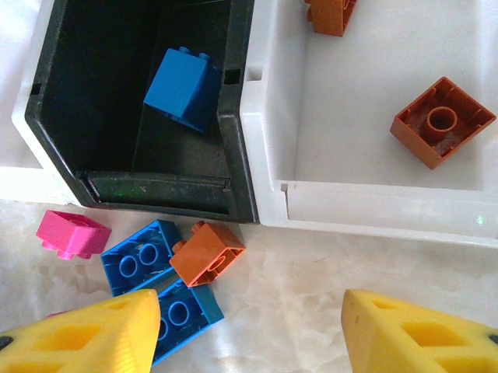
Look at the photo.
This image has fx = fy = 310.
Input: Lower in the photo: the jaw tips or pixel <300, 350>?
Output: pixel <300, 350>
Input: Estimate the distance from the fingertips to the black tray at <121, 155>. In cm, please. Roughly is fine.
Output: 16
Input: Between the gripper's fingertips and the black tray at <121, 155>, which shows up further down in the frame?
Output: the gripper's fingertips
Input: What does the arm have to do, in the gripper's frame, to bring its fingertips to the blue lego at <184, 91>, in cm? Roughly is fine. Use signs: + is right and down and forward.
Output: (-4, -5, 12)
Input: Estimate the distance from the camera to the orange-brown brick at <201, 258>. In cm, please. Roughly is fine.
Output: 17
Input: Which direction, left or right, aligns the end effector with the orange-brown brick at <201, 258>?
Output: left
